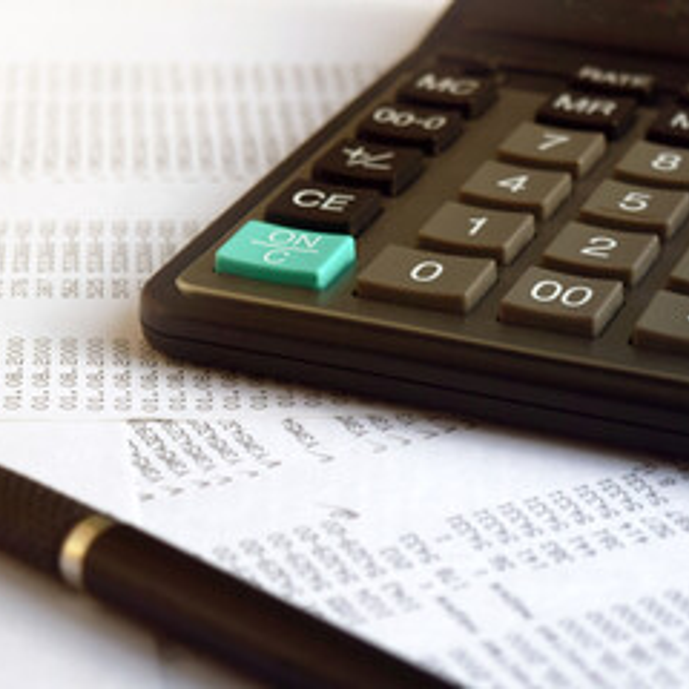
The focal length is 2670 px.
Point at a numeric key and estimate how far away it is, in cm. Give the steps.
Pixel: (426, 279)
Endpoints: (360, 277), (492, 282)
Size in the image = sqrt((492 - 360)^2 + (282 - 277)^2) = 132 px
Real size ≈ 1.4 cm
Depth = focal length * real size / size in the image = 2670 * 1.4 / 132 = 28.3 cm
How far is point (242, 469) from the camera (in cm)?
27.4
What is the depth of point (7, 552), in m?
0.255
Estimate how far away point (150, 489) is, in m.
0.269
